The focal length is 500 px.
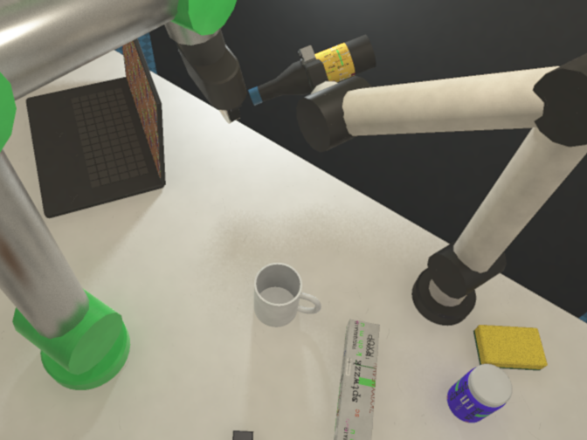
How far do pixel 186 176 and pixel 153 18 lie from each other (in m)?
0.51

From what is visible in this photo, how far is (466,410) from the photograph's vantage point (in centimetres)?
73.9

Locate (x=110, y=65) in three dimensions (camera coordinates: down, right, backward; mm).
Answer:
(-368, -434, -1172)

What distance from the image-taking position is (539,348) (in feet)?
2.70

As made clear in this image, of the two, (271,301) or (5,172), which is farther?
(271,301)

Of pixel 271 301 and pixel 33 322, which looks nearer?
pixel 33 322

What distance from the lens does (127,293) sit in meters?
0.85

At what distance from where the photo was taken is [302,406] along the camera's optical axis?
30.23 inches

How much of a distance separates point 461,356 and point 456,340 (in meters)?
0.03

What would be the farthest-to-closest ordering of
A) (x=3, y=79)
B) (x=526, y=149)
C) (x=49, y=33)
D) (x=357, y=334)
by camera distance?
(x=357, y=334)
(x=526, y=149)
(x=49, y=33)
(x=3, y=79)

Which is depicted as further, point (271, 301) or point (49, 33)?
point (271, 301)

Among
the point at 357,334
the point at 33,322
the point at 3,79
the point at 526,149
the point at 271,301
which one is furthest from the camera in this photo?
the point at 271,301

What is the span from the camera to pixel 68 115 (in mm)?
1055

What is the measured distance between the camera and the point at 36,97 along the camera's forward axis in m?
1.08

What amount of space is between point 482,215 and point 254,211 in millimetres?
436

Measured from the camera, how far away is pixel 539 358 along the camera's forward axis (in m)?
0.81

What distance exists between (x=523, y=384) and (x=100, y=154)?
0.87 m

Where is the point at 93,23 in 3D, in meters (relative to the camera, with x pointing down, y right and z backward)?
(-0.177, -0.180, -0.442)

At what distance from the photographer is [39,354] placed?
779 millimetres

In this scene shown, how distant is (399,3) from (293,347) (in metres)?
0.76

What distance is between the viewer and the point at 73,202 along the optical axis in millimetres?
931

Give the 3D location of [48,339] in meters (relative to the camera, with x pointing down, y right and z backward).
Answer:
(0.158, -0.325, -0.650)

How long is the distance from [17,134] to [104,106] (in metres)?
0.19
